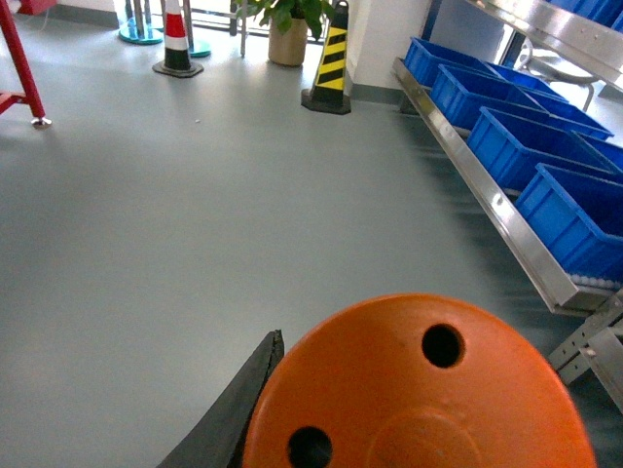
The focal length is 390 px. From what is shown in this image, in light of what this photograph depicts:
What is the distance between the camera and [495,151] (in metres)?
1.537

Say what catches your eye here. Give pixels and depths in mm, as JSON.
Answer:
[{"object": "shelf", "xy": [487, 195], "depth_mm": 1506}, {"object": "orange cap", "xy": [419, 391], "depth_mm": 81}]

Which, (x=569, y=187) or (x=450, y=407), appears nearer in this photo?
(x=450, y=407)

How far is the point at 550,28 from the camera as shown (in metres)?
1.252

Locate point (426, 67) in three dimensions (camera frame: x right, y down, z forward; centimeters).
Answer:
(59.1, -96.0, 212.6)

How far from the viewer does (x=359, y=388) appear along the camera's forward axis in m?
0.080

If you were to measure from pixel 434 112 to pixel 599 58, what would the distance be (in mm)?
931

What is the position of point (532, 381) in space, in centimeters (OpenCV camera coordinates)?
(4.4, 2.9, 8.0)

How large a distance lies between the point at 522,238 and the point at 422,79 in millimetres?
1243

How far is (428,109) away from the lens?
202.7 centimetres

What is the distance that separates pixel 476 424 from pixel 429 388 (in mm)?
11

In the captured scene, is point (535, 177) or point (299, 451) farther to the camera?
point (535, 177)

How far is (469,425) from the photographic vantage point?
0.078 meters

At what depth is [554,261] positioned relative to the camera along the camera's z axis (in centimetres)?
118.0

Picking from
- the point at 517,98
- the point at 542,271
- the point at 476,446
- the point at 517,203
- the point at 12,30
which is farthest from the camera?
the point at 517,98

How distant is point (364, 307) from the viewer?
84 millimetres

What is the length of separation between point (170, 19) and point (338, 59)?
3.621ft

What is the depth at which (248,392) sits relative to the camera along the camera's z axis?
8.2 centimetres
